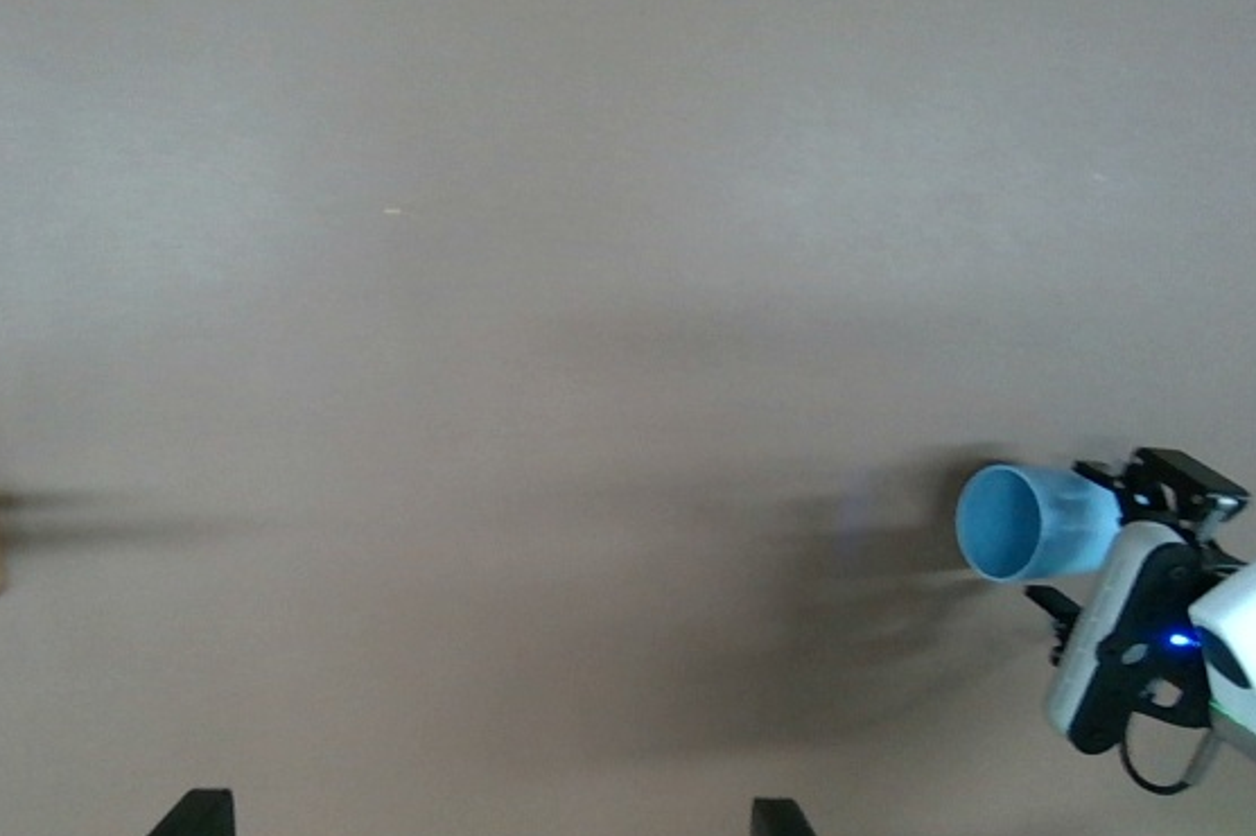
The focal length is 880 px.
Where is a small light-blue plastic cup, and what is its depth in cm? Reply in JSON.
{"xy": [1031, 523], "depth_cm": 58.0}
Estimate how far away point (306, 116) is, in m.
0.49
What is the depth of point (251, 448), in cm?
53.5
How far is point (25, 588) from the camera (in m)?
0.54
